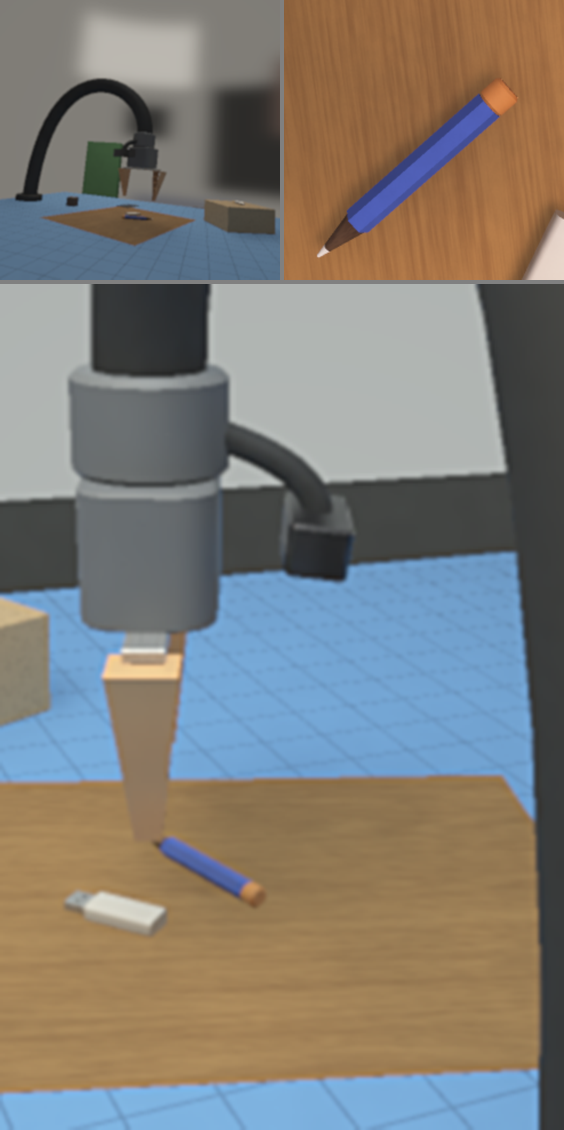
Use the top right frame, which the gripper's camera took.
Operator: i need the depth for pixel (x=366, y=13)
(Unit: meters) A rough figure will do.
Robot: About 0.17 m
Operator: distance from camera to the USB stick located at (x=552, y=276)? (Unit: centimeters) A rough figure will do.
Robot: About 17 cm
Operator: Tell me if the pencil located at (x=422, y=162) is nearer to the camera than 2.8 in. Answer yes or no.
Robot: No
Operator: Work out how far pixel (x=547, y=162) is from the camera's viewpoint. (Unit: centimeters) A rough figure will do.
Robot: About 17 cm
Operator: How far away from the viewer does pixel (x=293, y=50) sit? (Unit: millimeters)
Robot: About 175 mm
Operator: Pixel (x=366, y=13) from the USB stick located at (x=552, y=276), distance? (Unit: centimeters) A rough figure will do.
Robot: About 11 cm
